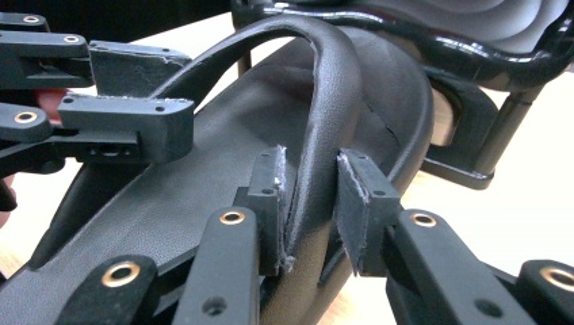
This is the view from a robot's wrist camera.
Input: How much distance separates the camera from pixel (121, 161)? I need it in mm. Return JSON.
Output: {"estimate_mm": 103}
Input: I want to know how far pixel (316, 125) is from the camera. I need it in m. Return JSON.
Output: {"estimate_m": 0.093}
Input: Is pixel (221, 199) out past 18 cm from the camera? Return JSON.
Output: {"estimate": false}
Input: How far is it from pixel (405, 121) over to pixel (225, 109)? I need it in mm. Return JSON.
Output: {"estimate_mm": 100}
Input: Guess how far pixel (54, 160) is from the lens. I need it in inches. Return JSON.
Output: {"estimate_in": 3.7}
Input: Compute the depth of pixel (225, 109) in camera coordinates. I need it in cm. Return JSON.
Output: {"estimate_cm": 17.4}
